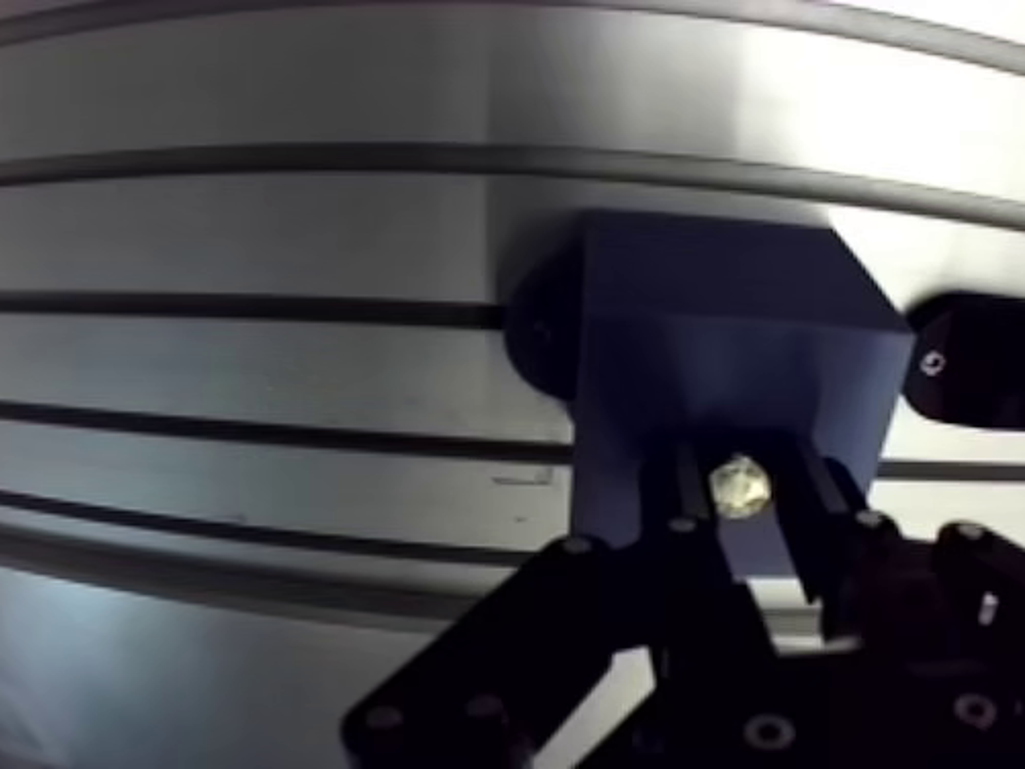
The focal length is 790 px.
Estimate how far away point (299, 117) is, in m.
0.206
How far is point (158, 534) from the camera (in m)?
0.291
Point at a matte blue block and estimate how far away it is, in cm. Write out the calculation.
Location: (743, 330)
Edges: (580, 377), (899, 389)
Size in the image = √((899 − 580)² + (389 − 377)²) = 319 px
Physical size ≈ 7.3 cm
Depth = focal length × physical size / size in the image = 790 × 7.3 / 319 = 18.1 cm
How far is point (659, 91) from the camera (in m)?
0.205
